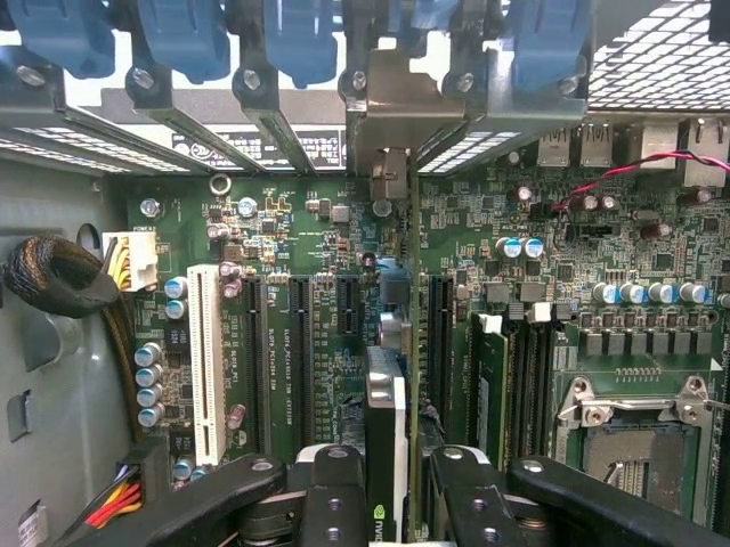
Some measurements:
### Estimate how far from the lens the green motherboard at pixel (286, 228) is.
Looks like 19.7 centimetres.

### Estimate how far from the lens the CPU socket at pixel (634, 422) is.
Looks like 21.1 centimetres.

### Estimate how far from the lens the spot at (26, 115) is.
Looks like 8.7 centimetres.

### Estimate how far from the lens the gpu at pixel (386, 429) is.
Looks like 13.4 centimetres.

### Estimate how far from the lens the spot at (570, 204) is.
Looks like 19.6 centimetres.

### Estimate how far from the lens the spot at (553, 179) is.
Looks like 19.7 centimetres.

